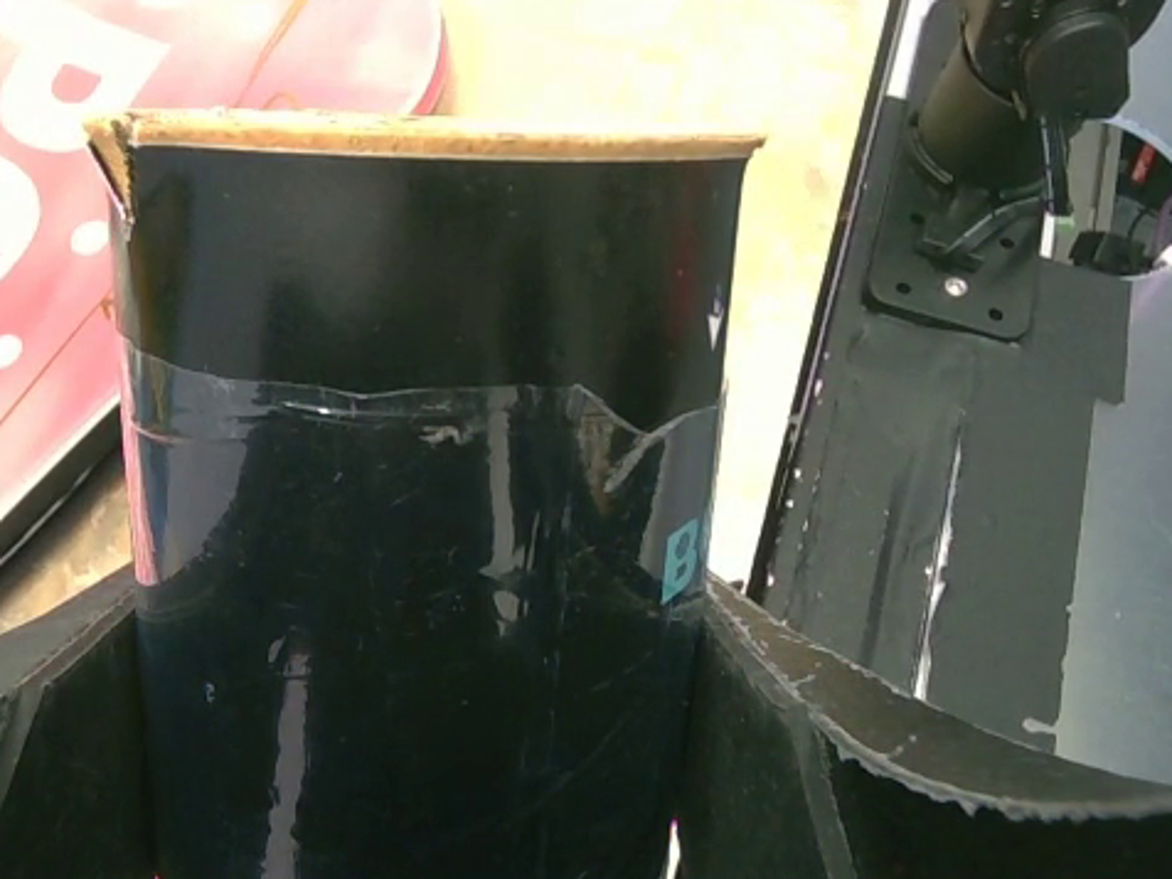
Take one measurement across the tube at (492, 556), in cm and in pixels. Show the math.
True size ≈ 5.9 cm
Opposite edges: (136, 550), (705, 560)
Apparent size = √((705 - 136)² + (560 - 550)²) = 569 px
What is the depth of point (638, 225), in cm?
8.3
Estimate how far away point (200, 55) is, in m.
0.460
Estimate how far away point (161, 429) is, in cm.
8.9
